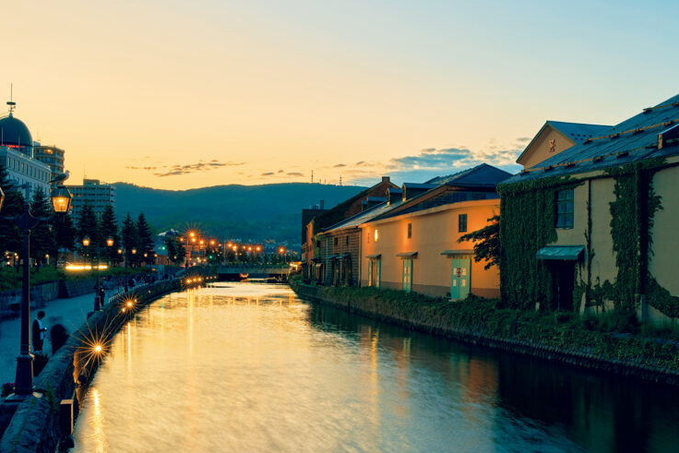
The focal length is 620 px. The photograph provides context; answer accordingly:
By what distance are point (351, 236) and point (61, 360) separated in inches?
1834

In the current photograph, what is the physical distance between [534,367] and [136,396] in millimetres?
14290

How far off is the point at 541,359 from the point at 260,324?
2089 centimetres

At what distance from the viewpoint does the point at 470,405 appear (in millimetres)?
17545

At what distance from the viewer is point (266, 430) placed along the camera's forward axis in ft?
48.3

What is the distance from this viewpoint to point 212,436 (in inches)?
556

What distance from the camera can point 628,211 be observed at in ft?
79.0

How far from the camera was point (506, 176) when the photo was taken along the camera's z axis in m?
45.5

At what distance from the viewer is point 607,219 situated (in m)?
25.4

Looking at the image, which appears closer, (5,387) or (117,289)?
(5,387)

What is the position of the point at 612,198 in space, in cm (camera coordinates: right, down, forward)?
(1104, -111, 2509)

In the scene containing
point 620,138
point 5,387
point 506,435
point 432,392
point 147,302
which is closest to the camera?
point 5,387

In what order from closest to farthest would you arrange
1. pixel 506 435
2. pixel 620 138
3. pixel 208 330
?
pixel 506 435, pixel 620 138, pixel 208 330

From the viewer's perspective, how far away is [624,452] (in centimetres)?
1317

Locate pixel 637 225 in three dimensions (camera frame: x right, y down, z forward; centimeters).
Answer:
(1135, -2, 2348)

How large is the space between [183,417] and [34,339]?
6678mm

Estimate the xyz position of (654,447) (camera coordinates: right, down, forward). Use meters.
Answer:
(6.97, 4.88, 13.43)

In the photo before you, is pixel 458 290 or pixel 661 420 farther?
pixel 458 290

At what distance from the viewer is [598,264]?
2597cm

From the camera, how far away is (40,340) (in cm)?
1979

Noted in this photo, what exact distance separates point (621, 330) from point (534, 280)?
24.4ft

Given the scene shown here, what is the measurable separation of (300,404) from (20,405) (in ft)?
26.7

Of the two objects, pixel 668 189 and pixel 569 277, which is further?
pixel 569 277
